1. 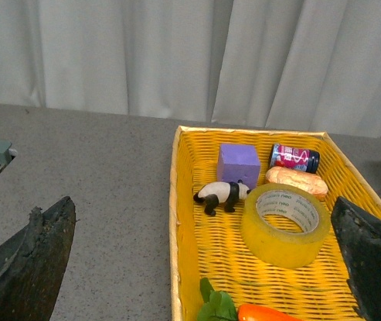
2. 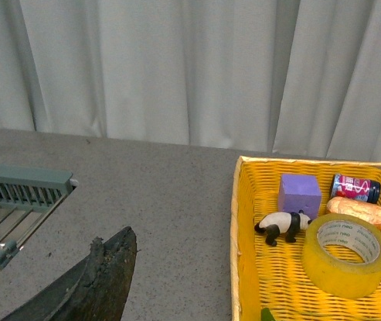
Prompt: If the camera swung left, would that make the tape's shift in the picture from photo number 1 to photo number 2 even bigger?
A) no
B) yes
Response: B

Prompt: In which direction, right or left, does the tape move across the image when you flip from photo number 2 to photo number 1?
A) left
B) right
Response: A

